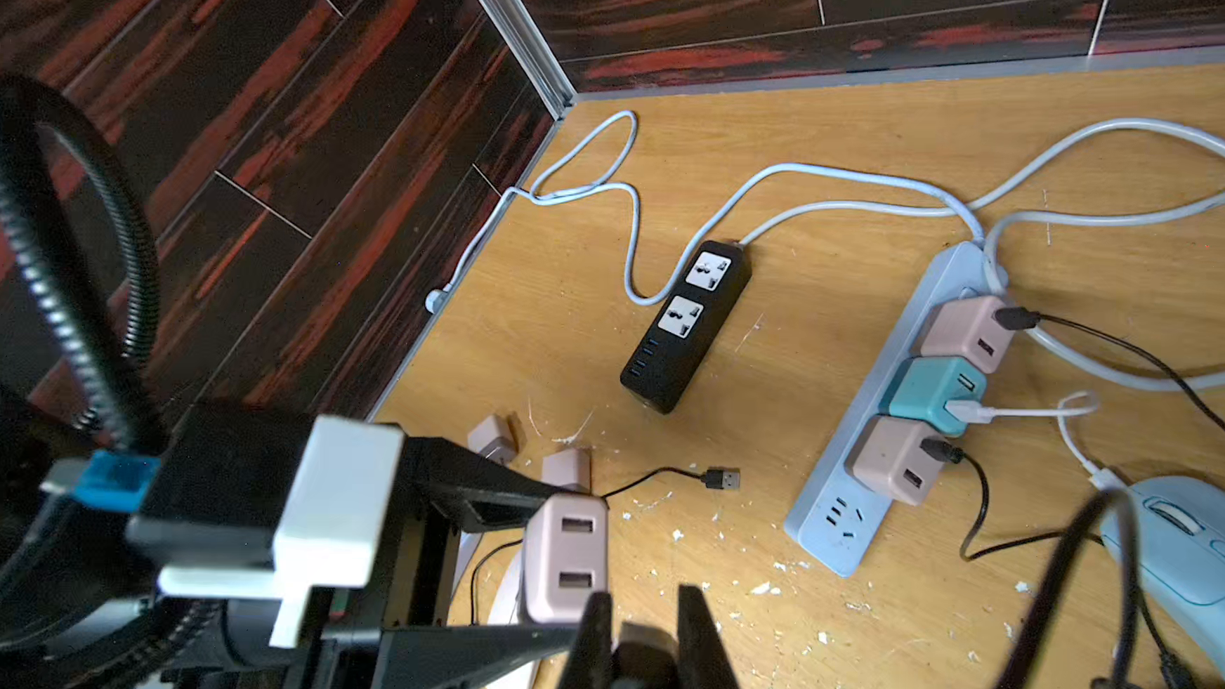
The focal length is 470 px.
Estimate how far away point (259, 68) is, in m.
0.52
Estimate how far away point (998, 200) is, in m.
0.38
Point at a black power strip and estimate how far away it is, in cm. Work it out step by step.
Location: (666, 358)
Edge pixels: (642, 398), (735, 244)
Apparent size = sqrt((735 - 642)^2 + (398 - 244)^2) = 180 px
Physical size ≈ 16.0 cm
Depth = focal length * physical size / apparent size = 470 * 16.0 / 180 = 41.8 cm
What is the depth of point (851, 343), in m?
0.38
